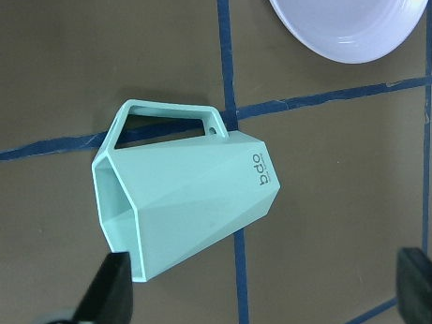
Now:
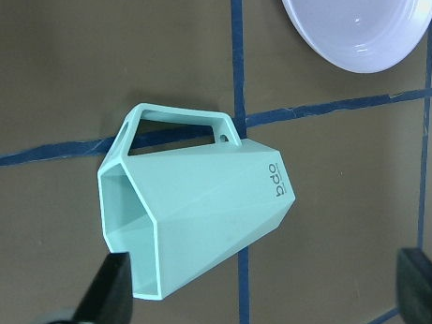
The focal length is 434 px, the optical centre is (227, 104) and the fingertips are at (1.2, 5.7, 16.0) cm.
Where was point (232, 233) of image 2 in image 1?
[215, 220]
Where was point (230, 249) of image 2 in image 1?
[214, 234]
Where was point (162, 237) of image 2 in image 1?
[143, 223]
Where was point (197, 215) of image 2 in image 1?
[176, 203]
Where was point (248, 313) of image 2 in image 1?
[247, 297]
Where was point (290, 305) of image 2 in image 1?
[290, 290]
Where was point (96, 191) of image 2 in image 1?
[92, 183]
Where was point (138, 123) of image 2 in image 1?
[126, 118]
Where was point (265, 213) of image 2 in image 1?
[249, 201]
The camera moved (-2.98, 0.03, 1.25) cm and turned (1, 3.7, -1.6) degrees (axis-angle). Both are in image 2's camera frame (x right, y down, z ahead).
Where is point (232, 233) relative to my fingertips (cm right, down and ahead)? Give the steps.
Same point in image 1: (215, 220)
Lens distortion: small
Without the rotation = (215, 220) rotated by (-1, -3.7, 1.6) degrees = (183, 228)
Shift in x = 183 − 232 = -49 px
Pixels from centre = 183 − 227 = -44 px
Depth = (focal length × move right − pixels from centre × move ahead) / shift = (434 × (-2.98) − (-44) × 1.25) / (-49) = (-1293.32 − (-55)) / (-49) = -1238.32 / (-49) = 25.3 cm
Right of the camera = (x − centre x) × depth / focal length = (232 − 227) × 25.3 / 434 = 0.3 cm
Down from the camera = (y − centre y) × depth / focal length = (233 − 104) × 25.3 / 434 = 7.5 cm
From the fingertips = (right, down, depth) − fingertips = (0.3, 7.5, 25.3) − (1.2, 5.7, 16.0) = (-0.9, 1.8, 9.3) cm
If I closed now, would that point be between the fingertips? no
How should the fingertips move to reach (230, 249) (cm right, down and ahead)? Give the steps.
Same point in image 1: (214, 234)
Lens distortion: small
Without the rotation = (214, 234) rotated by (-1, -3.7, 1.6) degrees = (182, 242)
Shift in x = 182 − 230 = -48 px
Pixels from centre = 182 − 227 = -45 px
Depth = (focal length × move right − pixels from centre × move ahead) / shift = (434 × (-2.98) − (-45) × 1.25) / (-48) = (-1293.32 − (-56.25)) / (-48) = -1237.07 / (-48) = 25.8 cm
Right of the camera = (x − centre x) × depth / focal length = (230 − 227) × 25.8 / 434 = 0.2 cm
Down from the camera = (y − centre y) × depth / focal length = (249 − 104) × 25.8 / 434 = 8.6 cm
From the fingertips = (right, down, depth) − fingertips = (0.2, 8.6, 25.8) − (1.2, 5.7, 16.0) = (-1.0, 2.9, 9.8) cm
If I closed now, would that point be between the fingertips? no
